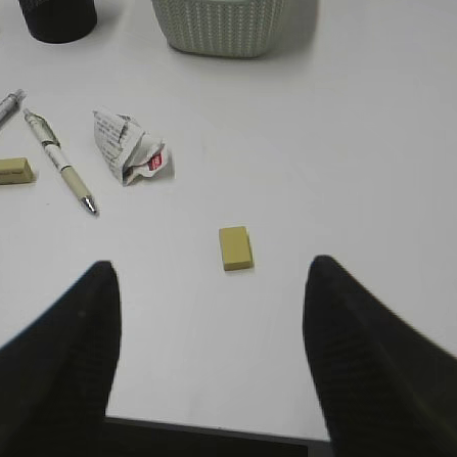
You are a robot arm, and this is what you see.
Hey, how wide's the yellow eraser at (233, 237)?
2.1 centimeters

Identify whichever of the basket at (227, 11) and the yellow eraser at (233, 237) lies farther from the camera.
the basket

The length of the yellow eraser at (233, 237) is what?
3.4 centimeters

